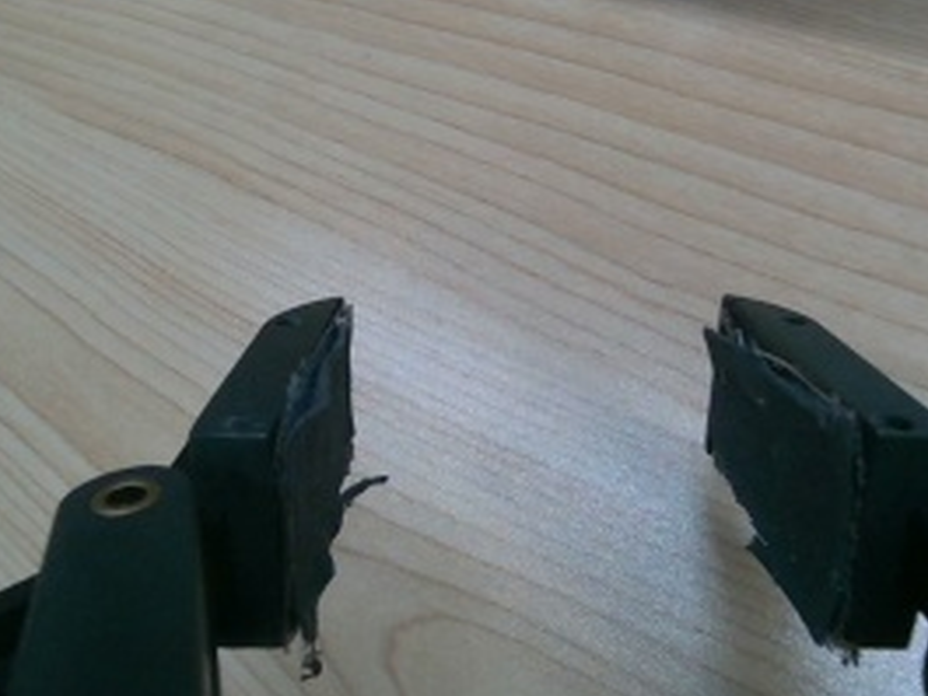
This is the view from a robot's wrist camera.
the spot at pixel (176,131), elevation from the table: 0.0 cm.
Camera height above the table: 12.2 cm.
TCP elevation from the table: 2.3 cm.
